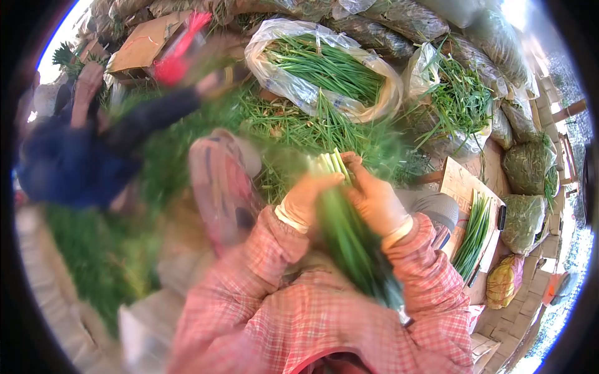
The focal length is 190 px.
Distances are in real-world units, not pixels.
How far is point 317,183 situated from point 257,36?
2.089 feet

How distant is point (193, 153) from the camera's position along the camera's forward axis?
0.298 metres

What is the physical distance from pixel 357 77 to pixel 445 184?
0.514 metres

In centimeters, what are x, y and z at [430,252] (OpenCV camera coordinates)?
(18.6, 9.7, 23.2)

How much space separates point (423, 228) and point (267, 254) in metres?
0.234

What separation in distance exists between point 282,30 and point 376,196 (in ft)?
2.160

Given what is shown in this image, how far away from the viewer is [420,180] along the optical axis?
0.706 metres

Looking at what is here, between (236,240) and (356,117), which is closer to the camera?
(236,240)

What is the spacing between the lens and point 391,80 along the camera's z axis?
0.590m

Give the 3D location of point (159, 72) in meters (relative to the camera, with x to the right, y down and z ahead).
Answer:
(-0.620, -0.485, 0.518)

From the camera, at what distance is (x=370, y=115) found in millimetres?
616

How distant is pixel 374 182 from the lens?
259 mm

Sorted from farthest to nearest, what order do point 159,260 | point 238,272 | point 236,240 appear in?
point 159,260
point 236,240
point 238,272

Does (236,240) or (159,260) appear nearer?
(236,240)

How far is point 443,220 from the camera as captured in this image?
13.24 inches

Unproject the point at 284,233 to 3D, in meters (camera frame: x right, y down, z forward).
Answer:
(-0.032, 0.068, 0.280)

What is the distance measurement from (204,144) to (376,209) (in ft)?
0.978

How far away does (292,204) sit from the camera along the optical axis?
0.948ft

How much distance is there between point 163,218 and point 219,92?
0.613 m

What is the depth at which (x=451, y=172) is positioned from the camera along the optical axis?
48.8cm

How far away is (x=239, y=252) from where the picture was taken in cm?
29.4

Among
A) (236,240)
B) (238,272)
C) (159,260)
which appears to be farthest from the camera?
(159,260)

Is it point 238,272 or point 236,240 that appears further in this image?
point 236,240
